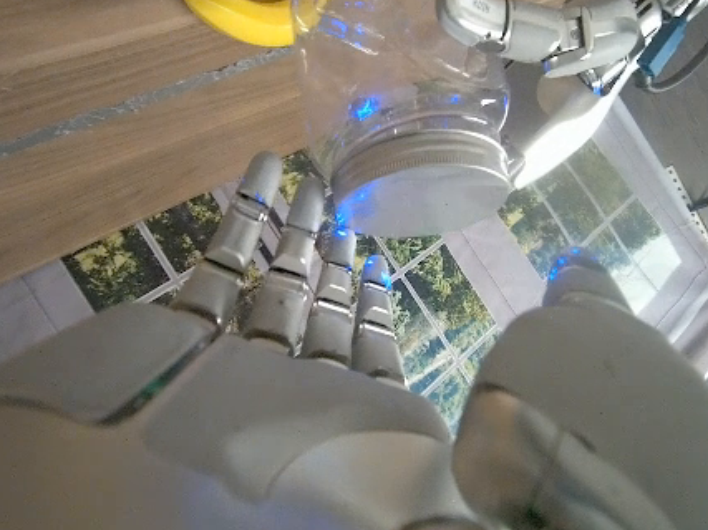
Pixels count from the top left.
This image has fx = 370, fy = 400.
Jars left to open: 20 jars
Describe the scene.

A silvery robot hand reaches open-fingered toward a clear jar with a metal lid, while a second robot hand is at the jar's other side. Behind them are a wooden surface, part of a yellow object, and panels showing windows with trees. Blue light glints on the jar and fingertips.

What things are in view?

Two robot hands, clear jar with silver lid, yellow object, wooden surface, window-patterned panels, dark cable

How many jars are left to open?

There are 20 jars left to open.

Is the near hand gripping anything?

No, the near hand is open, with its fingertips close to a jar but not closed around it.

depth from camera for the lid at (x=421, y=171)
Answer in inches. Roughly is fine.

6

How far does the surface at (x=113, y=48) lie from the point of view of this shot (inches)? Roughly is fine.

13

